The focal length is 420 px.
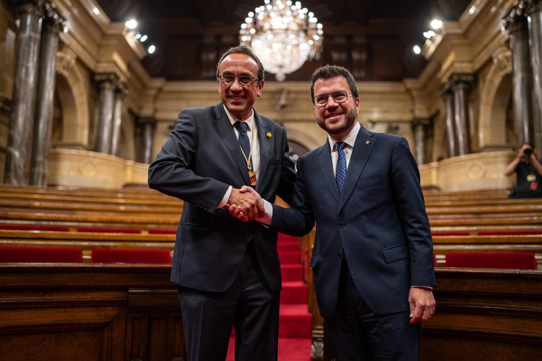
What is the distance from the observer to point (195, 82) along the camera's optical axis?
16.4 meters

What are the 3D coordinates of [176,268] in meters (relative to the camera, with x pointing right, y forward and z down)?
(-0.35, 1.56, 0.33)

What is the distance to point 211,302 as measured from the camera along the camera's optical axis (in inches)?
58.8

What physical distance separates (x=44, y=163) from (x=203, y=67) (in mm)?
8130

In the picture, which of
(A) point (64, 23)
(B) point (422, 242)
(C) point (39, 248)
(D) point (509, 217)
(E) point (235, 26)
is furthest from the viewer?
(E) point (235, 26)

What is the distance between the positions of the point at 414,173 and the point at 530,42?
28.1 ft

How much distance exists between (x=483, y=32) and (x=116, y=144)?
11301 mm

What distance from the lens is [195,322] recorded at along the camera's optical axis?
4.90ft

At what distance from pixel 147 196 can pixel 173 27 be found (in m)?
9.00

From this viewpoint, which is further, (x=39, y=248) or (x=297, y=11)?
(x=297, y=11)

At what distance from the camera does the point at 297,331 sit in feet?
10.8

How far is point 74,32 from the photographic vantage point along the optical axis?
11258 mm

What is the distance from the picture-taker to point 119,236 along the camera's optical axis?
390cm

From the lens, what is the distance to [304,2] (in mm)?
14133

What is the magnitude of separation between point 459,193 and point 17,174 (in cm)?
897

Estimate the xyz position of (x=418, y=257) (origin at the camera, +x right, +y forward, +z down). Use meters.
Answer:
(0.52, 1.48, 0.27)

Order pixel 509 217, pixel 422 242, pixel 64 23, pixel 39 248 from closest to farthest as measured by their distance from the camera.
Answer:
pixel 422 242
pixel 39 248
pixel 509 217
pixel 64 23

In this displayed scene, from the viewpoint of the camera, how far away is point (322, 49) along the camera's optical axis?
1573 cm

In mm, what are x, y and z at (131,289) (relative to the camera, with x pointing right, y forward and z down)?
(-652, 1962, 513)

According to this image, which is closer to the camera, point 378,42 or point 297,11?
point 297,11

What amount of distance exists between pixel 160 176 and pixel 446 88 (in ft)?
43.7

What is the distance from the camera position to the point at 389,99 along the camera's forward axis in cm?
1627
